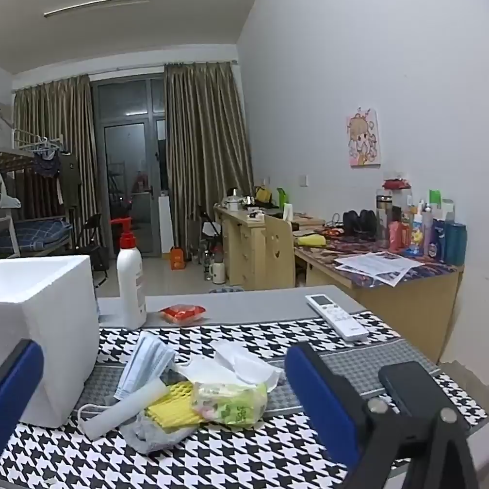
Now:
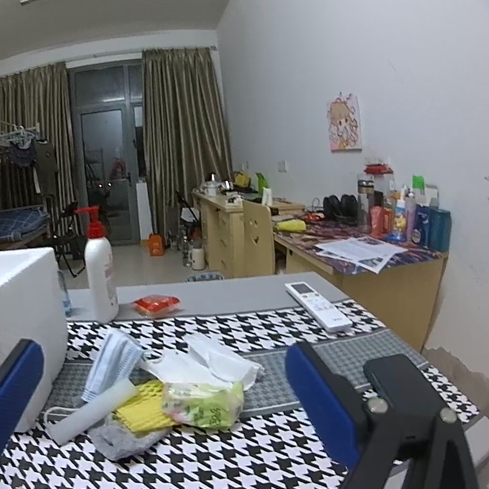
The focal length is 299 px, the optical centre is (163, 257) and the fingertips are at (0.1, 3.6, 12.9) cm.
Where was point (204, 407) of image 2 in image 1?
[231, 405]
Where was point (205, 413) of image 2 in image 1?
[232, 410]
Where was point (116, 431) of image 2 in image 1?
[148, 427]
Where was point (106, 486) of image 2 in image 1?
[137, 477]
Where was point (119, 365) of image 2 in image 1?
[152, 366]
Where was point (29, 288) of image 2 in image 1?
[68, 292]
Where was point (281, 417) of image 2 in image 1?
[301, 417]
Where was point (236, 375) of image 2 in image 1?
[260, 378]
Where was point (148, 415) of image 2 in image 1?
[178, 412]
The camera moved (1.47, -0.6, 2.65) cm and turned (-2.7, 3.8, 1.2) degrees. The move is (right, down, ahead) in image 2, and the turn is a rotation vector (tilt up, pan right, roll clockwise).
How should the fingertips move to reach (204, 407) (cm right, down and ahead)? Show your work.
Same point in image 1: (231, 405)
Lens distortion: too large to triangulate
Depth by eye: about 25.6 cm
Right of the camera: about 3.8 cm
Down from the camera: about 14.3 cm
Offset = (right, down, depth) - fingertips = (3.8, 14.3, 25.6) - (0.1, 3.6, 12.9) = (3.7, 10.7, 12.7) cm
Between the fingers? no
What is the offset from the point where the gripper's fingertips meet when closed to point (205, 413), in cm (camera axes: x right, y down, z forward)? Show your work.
Same point in image 1: (232, 410)
Lens distortion: too large to triangulate
Depth by eye: about 25.5 cm
Right of the camera: about 4.0 cm
Down from the camera: about 14.9 cm
Offset = (right, down, depth) - fingertips = (4.0, 14.9, 25.5) - (0.1, 3.6, 12.9) = (3.9, 11.3, 12.6) cm
Between the fingers? no
